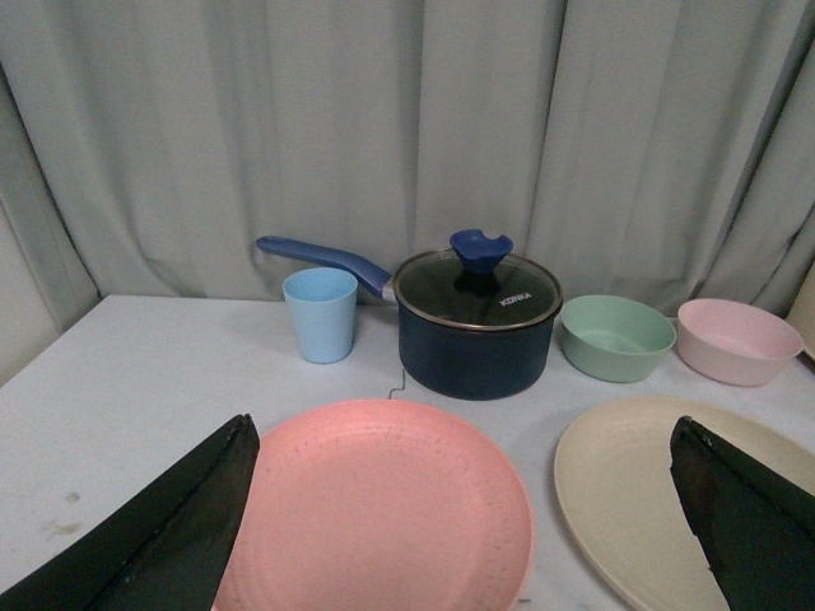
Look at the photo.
Report the depth value at the pink plate at <386, 505>. In centimeters, please. No need to be exact. 39
How far are you from the cream plate at <613, 438>? Measure from the fingertips. In centimeters, please. No need to be exact. 40
Say the move that gets the fingers lined up with the pink plate at <386, 505>. In centimeters, please. No need to be exact. 2 left, 26 down
To center the gripper on the saucepan, go left or right? right
What is the distance that the fingertips are from the blue cup? In centimeters, please. No need to be exact. 41
